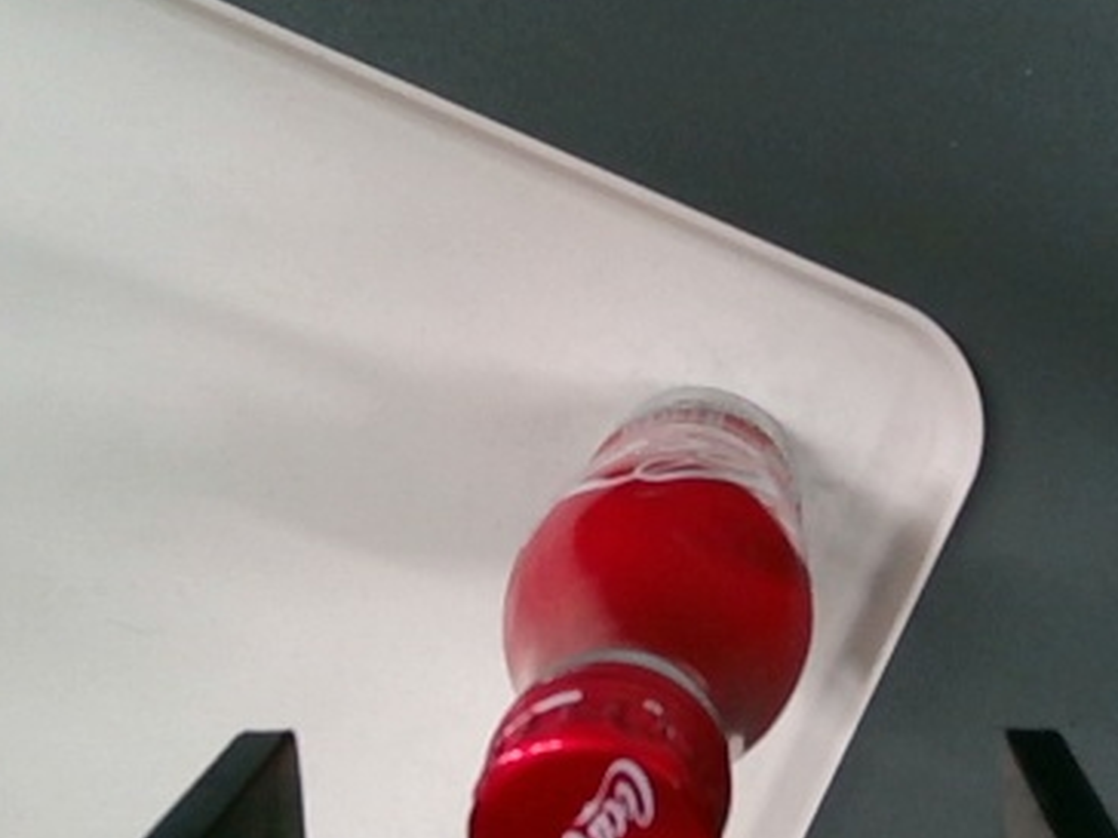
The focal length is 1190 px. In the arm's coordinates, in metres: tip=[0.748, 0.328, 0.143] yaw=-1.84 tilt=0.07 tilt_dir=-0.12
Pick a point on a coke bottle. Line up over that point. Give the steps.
Coke bottle: pixel (652, 670)
Going straight down, the gripper lands at: (637, 754)
Offset right in the image ≈ 0.003 m
Offset up in the image ≈ 0.015 m
Image right, in the arm's axes = (cos(yaw), sin(yaw)) = (cos(-1.84), sin(-1.84)) = (-0.266, -0.964)
Image up, in the arm's axes = (-sin(yaw), cos(yaw)) = (0.964, -0.266)
Move = offset right × image right + offset up × image up = 0.003 × (-0.266, -0.964) + 0.015 × (0.964, -0.266) = (0.014, -0.007) m
Target = tip + move = (0.748, 0.328) + (0.014, -0.007) = (0.762, 0.321) m
Distance to move = √(0.014² + (-0.007)²) = 0.016 m
Lined up already (within 0.02 m)? 0.016 < 0.02, so yes
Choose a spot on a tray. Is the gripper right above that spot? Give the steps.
Tray: pixel (176, 409)
Going straight down, the gripper lands at: (637, 754)
Offset right in the image ≈ -0.133 m
Offset up in the image ≈ 0.030 m
Image right, in the arm's axes = (cos(yaw), sin(yaw)) = (cos(-1.84), sin(-1.84)) = (-0.266, -0.964)
Image up, in the arm's axes = (-sin(yaw), cos(yaw)) = (0.964, -0.266)
Move = offset right × image right + offset up × image up = -0.133 × (-0.266, -0.964) + 0.030 × (0.964, -0.266) = (0.064, 0.120) m
Target = tip + move = (0.748, 0.328) + (0.064, 0.120) = (0.812, 0.448) m
Distance to move = √(0.064² + 0.120²) = 0.136 m
Lined up (within 0.02 m)? 0.136 ≥ 0.02, so no
